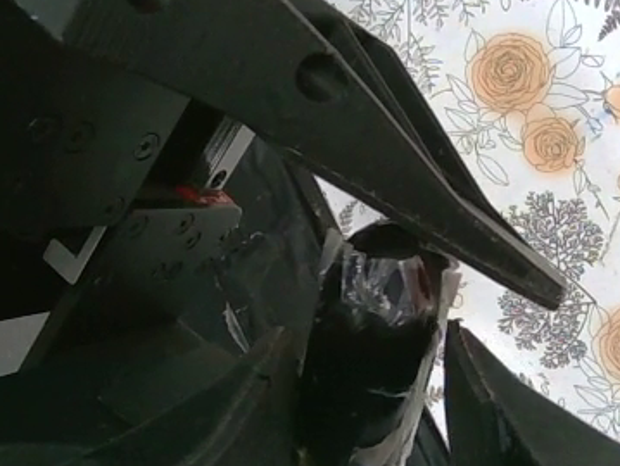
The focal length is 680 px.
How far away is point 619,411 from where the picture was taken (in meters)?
0.310

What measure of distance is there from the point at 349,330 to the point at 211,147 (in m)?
0.063

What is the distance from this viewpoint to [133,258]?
0.525ft

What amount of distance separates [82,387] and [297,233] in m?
0.227

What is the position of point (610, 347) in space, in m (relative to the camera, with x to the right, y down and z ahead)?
(0.144, 0.055, 0.312)

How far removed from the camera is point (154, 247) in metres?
0.165

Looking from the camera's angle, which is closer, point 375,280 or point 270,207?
point 375,280

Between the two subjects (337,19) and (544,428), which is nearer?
(544,428)

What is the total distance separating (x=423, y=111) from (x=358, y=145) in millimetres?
50

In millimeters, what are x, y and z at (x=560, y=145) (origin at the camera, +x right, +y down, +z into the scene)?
(122, -43, 322)

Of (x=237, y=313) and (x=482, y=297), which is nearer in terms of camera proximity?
(x=482, y=297)

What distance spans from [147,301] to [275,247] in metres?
0.199

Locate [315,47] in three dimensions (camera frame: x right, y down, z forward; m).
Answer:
(0.001, -0.030, 0.110)

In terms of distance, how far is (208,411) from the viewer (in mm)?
96

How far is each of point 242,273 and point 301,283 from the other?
35 mm

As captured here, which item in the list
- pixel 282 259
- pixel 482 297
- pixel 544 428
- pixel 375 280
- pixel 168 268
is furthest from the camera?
pixel 282 259

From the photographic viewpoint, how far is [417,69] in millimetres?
348

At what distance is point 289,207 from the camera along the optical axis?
37.3cm

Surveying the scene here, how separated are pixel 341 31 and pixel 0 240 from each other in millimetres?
83

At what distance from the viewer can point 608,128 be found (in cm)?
31.4

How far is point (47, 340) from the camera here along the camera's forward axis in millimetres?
156

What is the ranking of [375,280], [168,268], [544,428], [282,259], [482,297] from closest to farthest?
1. [544,428]
2. [375,280]
3. [168,268]
4. [482,297]
5. [282,259]

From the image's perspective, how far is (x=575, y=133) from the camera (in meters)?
0.320
